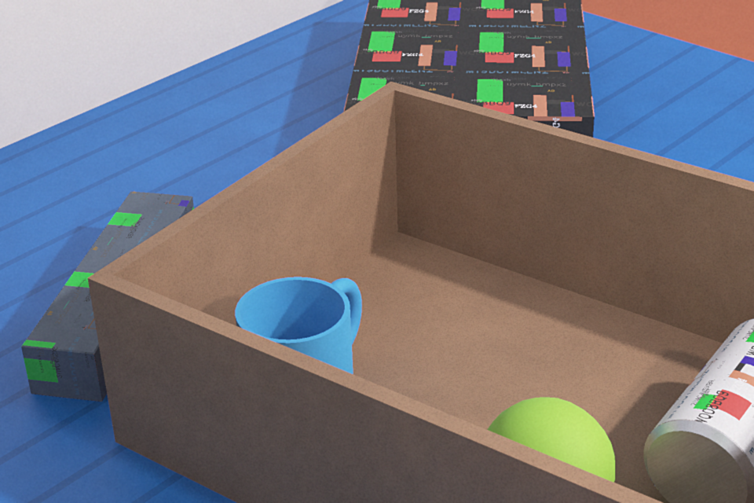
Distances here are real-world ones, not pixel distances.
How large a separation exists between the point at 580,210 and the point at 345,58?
1.460 feet

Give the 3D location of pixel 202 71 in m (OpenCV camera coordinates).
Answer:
(-0.164, -0.169, 1.281)

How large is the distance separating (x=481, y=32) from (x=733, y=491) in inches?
22.72

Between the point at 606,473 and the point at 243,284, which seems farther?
the point at 243,284

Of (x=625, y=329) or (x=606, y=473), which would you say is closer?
(x=606, y=473)

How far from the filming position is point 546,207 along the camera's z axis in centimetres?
93.0

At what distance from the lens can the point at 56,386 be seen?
867mm

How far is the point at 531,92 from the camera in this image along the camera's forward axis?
43.20 inches

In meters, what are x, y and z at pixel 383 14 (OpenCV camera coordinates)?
(0.006, -0.215, 1.240)

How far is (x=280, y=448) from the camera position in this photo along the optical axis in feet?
2.414

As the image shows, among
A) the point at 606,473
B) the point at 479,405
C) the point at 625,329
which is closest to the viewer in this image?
the point at 606,473

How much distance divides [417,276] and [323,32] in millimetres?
451

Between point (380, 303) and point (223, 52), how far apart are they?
0.461 metres

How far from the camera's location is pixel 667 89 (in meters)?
1.220

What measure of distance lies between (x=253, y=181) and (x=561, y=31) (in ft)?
1.449

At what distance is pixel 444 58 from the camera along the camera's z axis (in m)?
1.156

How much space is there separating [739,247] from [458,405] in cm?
20.1

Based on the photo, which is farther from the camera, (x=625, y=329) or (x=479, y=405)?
(x=625, y=329)

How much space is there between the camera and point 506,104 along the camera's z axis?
108.0 centimetres

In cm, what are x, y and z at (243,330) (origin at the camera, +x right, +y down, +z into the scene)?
(-7.1, 4.2, 72.2)

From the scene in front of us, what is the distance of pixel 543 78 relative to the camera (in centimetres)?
111.9

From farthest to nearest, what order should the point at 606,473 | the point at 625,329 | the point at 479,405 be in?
the point at 625,329 > the point at 479,405 > the point at 606,473

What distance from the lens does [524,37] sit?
1.189 meters
